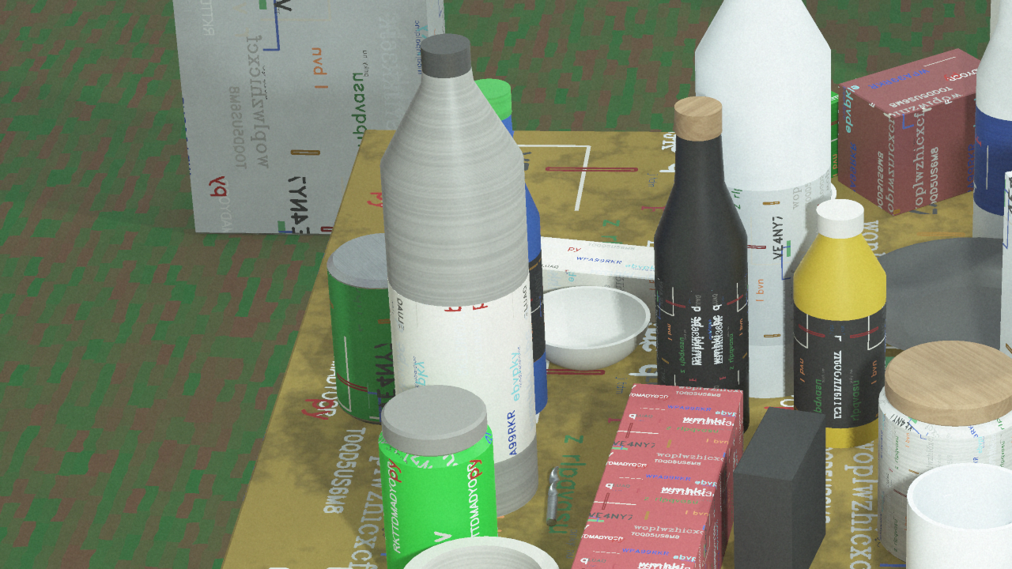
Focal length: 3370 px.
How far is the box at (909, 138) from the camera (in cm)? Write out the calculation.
Physical span ≈ 11.3 cm
Edges: (909, 63), (909, 210)
Span in the image = 210 − 63 = 147 px
Distance from the camera = focal length × physical span ÷ span in the image = 3370 × 11.3 ÷ 147 = 259.1 cm
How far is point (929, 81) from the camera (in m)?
2.49
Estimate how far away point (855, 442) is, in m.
2.19
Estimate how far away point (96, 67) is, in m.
4.43
